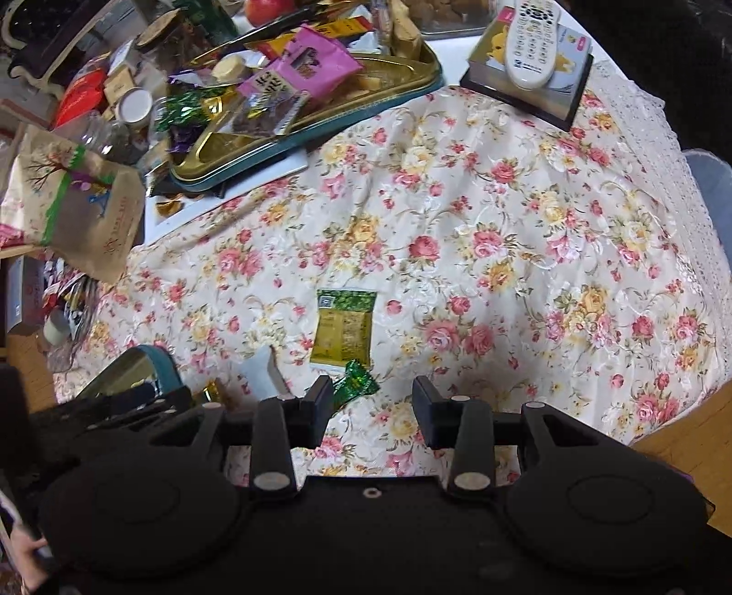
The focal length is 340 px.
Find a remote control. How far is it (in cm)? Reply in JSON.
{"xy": [533, 41], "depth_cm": 22.3}
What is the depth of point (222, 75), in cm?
26.4
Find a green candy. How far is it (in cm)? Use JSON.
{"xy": [359, 382], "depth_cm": 27.3}
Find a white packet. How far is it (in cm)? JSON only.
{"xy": [265, 373], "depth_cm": 28.1}
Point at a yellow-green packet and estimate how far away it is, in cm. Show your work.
Pixel: (346, 327)
Edge pixels: (339, 366), (346, 289)
Apparent size = sqrt((346 - 339)**2 + (366 - 289)**2) = 77 px
True size ~ 6.4 cm
Distance from the camera = focal length * true size / apparent size = 340 * 6.4 / 77 = 28.3 cm
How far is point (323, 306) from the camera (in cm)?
28.5
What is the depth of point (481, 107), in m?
0.284
